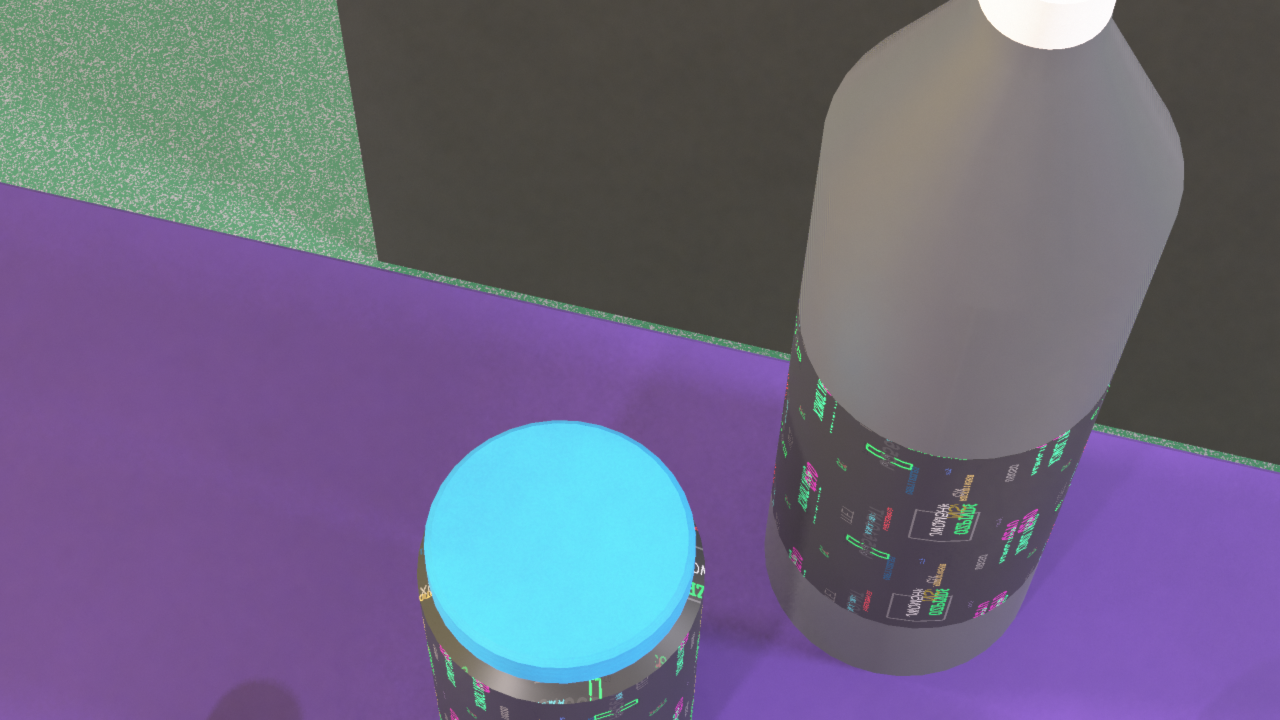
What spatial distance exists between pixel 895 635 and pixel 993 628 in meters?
0.037

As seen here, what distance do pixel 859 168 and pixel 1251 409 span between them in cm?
93.7

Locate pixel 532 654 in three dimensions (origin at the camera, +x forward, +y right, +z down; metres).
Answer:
(0.608, -0.028, 0.077)

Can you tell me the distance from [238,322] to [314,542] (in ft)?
0.293

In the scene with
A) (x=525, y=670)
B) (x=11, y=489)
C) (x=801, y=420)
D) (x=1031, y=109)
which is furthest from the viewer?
(x=11, y=489)

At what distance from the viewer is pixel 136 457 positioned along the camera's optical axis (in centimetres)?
78.2

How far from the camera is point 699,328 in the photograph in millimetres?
1511

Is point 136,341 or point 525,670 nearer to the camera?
point 525,670

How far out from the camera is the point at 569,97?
1322mm

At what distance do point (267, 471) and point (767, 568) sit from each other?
0.559 ft

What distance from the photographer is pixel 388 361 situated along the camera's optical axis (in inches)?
31.56

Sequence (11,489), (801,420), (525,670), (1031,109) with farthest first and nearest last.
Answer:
(11,489)
(801,420)
(525,670)
(1031,109)

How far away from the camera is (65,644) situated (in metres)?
0.749

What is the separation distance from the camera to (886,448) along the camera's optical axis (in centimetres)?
61.9

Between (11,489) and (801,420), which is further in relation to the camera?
(11,489)

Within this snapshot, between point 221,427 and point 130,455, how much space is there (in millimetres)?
31

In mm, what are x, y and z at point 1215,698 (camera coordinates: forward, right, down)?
(746, 184, 108)

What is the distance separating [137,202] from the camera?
1560 millimetres

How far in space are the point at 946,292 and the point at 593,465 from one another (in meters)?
0.131

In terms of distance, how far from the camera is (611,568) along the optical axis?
62.0 cm

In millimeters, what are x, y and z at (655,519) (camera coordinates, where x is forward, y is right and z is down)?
(627, 4, 43)

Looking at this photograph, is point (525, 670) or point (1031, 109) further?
point (525, 670)

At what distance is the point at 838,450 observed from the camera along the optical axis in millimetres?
639
